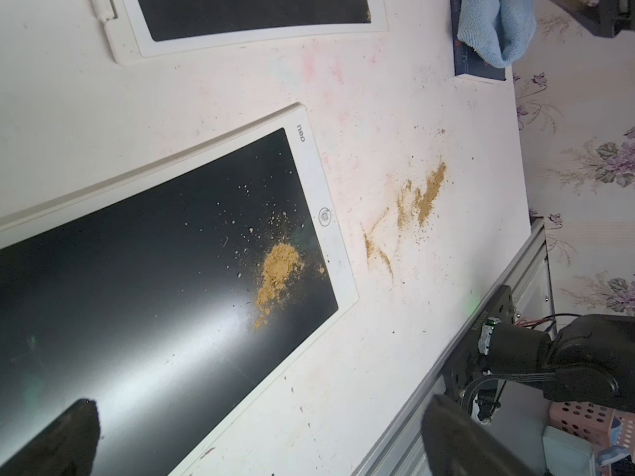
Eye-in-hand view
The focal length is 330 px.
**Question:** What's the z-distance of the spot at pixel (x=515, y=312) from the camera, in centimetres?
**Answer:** Somewhere near 55.1 centimetres.

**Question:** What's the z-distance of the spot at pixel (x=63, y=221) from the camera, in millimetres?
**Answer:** It's about 136 millimetres away.

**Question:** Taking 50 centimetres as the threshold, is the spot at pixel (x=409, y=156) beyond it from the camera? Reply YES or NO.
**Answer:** NO

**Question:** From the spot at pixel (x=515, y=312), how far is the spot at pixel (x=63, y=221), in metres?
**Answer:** Somewhere around 0.588 metres.

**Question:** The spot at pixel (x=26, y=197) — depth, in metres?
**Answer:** About 0.125 metres.

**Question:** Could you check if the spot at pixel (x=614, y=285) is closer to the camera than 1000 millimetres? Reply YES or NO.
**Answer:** YES

